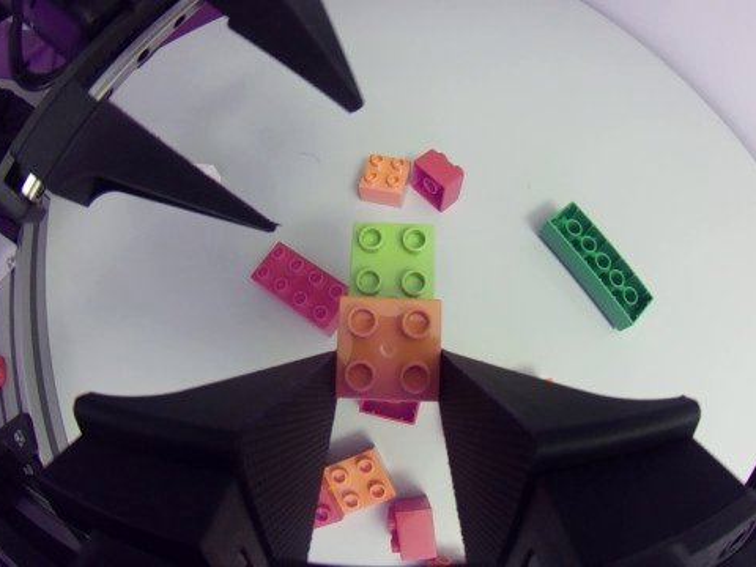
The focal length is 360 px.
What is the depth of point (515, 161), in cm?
27.9
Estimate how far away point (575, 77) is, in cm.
33.4
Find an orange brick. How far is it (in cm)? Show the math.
Pixel: (386, 350)
Opposite edges: (336, 350), (441, 350)
Apparent size = 441 - 336 = 105 px
Actual size ≈ 3.2 cm
Depth = focal length · actual size / apparent size = 360 · 3.2 / 105 = 11.0 cm
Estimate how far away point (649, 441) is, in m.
0.04
